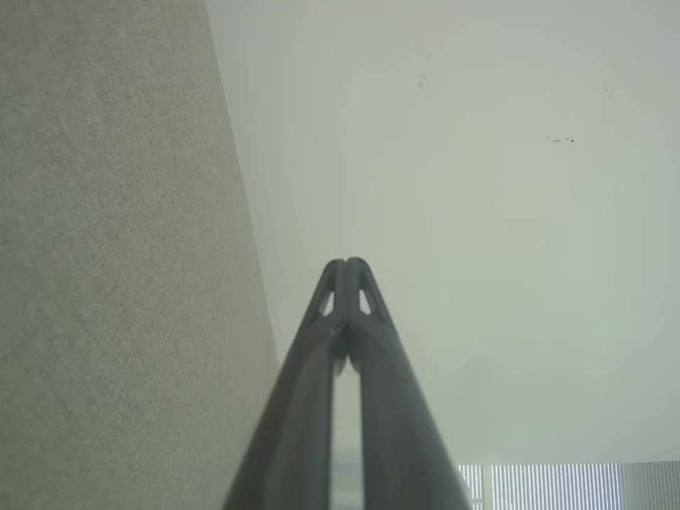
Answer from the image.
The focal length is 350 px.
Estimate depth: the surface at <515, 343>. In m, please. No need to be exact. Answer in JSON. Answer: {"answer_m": 0.77}
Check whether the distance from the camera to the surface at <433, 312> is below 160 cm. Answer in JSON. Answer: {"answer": true}
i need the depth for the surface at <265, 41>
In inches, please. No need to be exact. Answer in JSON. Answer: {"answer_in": 20}
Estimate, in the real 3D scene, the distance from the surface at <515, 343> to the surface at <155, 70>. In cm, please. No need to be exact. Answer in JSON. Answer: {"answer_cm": 82}
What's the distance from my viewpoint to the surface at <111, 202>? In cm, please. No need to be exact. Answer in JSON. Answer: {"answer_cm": 20}
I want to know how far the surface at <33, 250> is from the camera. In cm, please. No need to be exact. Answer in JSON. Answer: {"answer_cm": 15}
